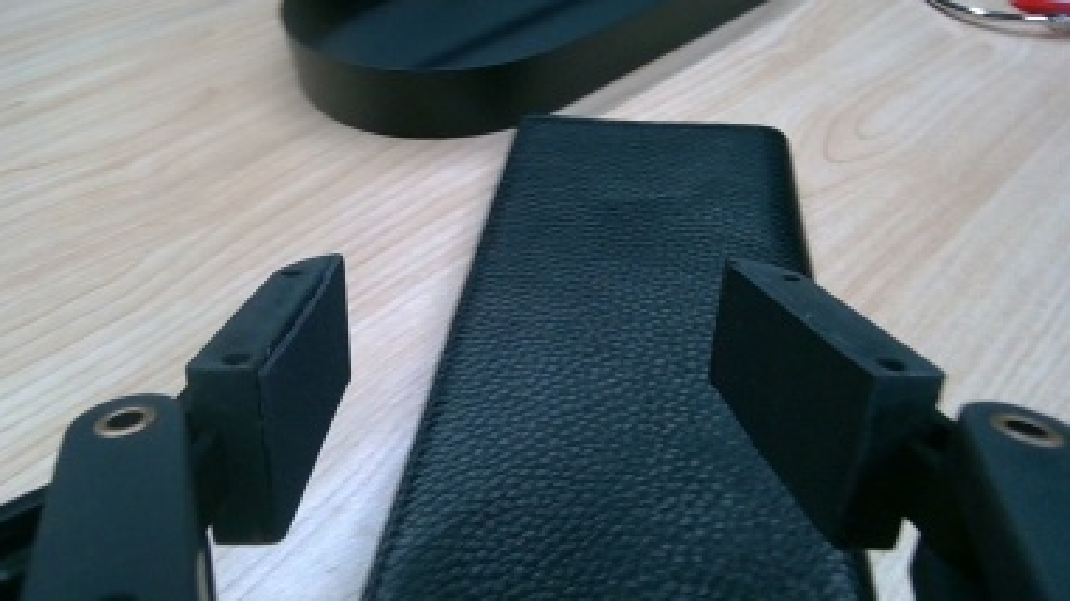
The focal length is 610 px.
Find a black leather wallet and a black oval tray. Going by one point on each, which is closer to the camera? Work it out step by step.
Black leather wallet: at (591, 490), depth ≈ 13.1 cm
Black oval tray: at (459, 26), depth ≈ 32.1 cm
Compare the depths: 13.1 < 32.1
Closer: black leather wallet
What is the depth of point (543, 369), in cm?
15.3
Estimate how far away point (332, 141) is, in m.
0.254
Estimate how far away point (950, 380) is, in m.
0.161
